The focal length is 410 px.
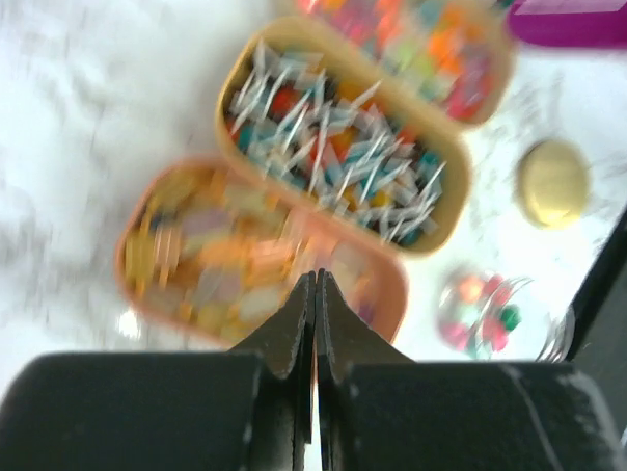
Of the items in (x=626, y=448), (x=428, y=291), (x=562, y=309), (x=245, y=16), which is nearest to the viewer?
(x=245, y=16)

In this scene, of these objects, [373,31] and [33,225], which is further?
[373,31]

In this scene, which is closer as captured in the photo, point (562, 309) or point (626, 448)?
point (562, 309)

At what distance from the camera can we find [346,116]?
28.9cm

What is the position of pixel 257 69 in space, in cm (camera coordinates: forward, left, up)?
(26.5, 3.6, 10.9)

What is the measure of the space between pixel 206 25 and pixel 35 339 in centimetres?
22.7

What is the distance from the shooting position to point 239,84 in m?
0.262

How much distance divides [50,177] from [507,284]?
37.1 cm

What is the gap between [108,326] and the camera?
260 mm

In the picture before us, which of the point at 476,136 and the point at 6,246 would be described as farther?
the point at 476,136

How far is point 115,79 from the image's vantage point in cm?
25.6

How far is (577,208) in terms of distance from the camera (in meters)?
0.387

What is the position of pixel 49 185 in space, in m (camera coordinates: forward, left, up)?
(0.246, 0.160, 0.030)

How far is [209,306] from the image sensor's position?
0.856 ft

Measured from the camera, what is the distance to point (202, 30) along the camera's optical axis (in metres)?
0.273

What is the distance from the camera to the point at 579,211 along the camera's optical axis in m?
0.388

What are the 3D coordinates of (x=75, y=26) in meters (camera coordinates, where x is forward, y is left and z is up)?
(0.247, 0.146, 0.128)

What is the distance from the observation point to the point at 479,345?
336 millimetres

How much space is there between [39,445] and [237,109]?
254mm

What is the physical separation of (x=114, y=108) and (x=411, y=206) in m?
0.216

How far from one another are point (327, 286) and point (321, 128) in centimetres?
18.1

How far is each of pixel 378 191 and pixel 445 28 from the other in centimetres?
14.4

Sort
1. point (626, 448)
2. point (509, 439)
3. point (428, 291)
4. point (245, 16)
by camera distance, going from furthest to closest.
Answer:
1. point (626, 448)
2. point (428, 291)
3. point (245, 16)
4. point (509, 439)
